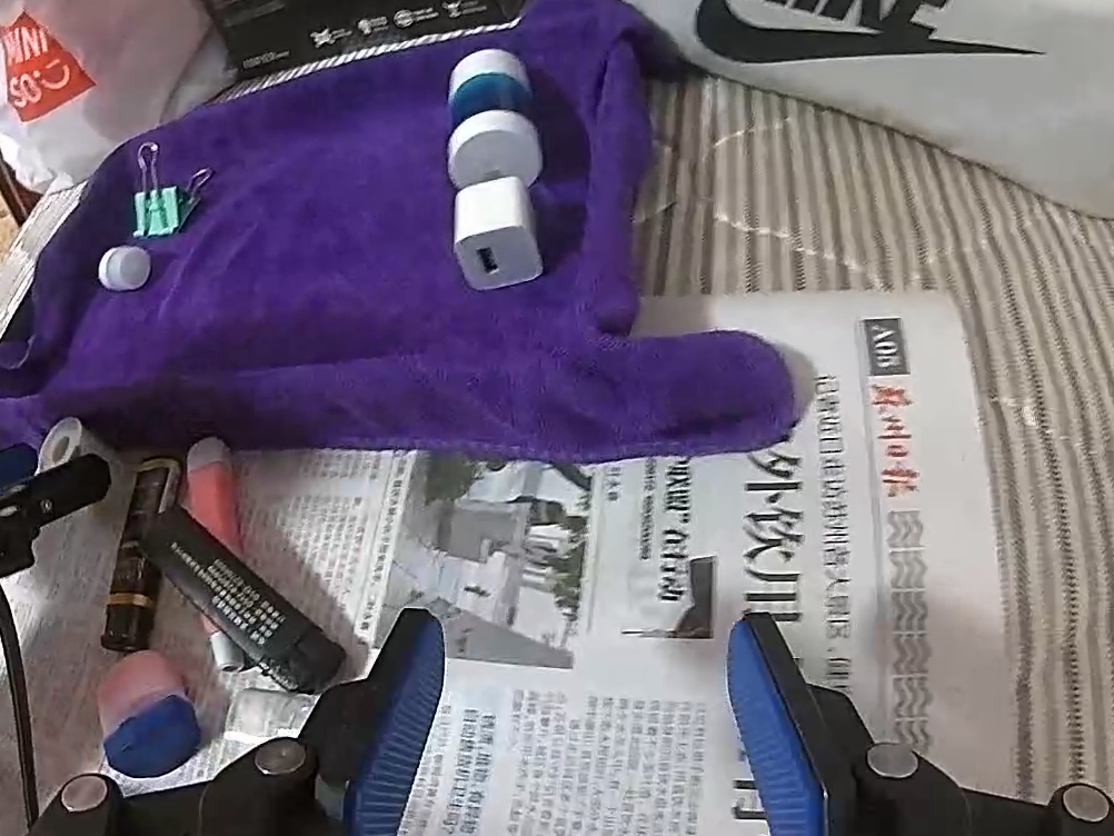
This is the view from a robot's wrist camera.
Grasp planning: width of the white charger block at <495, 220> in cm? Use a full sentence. To grasp the white charger block at <495, 220>, the gripper must open about 2.7 centimeters.
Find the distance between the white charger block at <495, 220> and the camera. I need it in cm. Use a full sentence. In this image, the depth of the white charger block at <495, 220> is roughly 21.9 centimeters.
